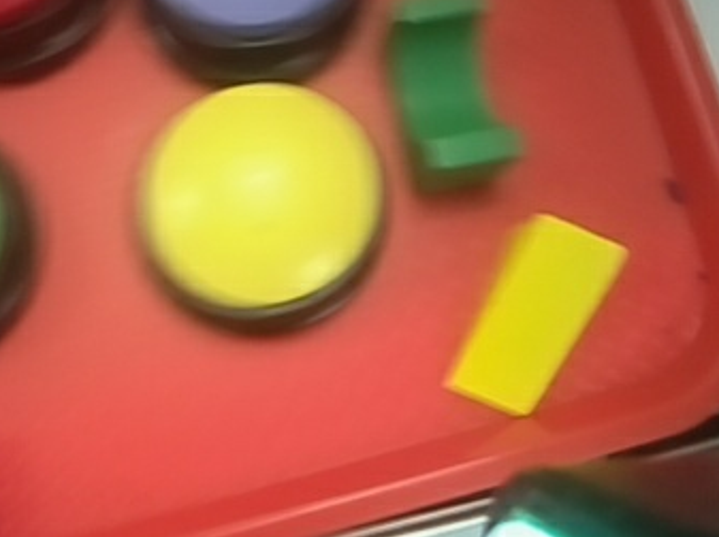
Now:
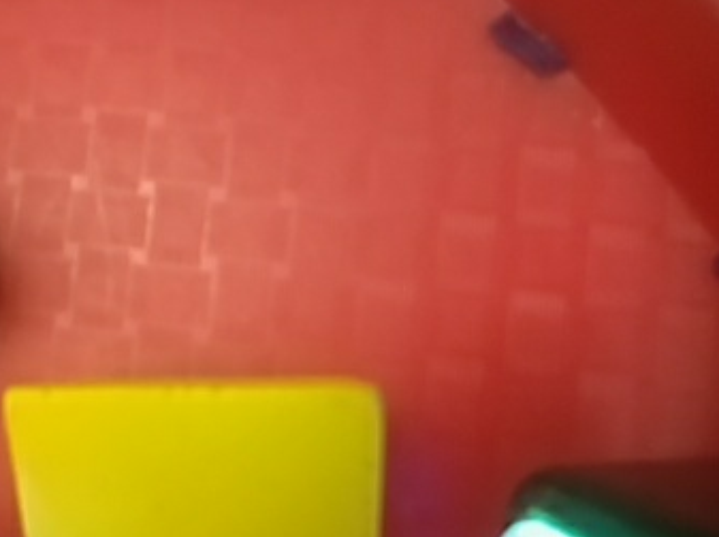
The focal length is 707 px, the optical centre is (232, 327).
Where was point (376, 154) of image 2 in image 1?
[573, 197]
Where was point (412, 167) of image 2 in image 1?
[582, 205]
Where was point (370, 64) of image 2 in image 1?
[580, 170]
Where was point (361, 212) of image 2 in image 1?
[564, 212]
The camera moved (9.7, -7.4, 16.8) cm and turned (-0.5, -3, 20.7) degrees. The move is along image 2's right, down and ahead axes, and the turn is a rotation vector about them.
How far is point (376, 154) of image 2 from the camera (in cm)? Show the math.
Match in image 1: (573, 197)
Lens distortion: too large to triangulate
Depth by eye: about 8.1 cm
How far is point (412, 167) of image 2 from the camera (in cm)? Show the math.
Match in image 1: (582, 205)
Lens distortion: too large to triangulate
Depth by eye: about 8.1 cm
